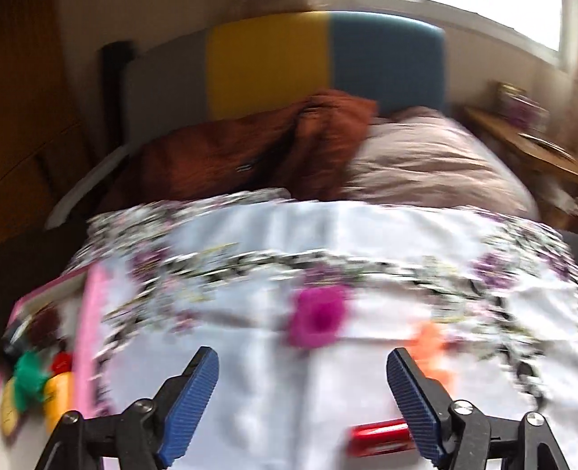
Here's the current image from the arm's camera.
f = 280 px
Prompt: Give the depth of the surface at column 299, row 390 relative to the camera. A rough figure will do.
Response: approx. 194 mm

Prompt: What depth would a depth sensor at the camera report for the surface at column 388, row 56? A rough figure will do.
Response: approx. 669 mm

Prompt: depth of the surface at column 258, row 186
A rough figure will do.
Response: approx. 579 mm

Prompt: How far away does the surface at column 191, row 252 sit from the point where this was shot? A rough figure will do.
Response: approx. 329 mm

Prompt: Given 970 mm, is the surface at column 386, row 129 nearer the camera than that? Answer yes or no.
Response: yes

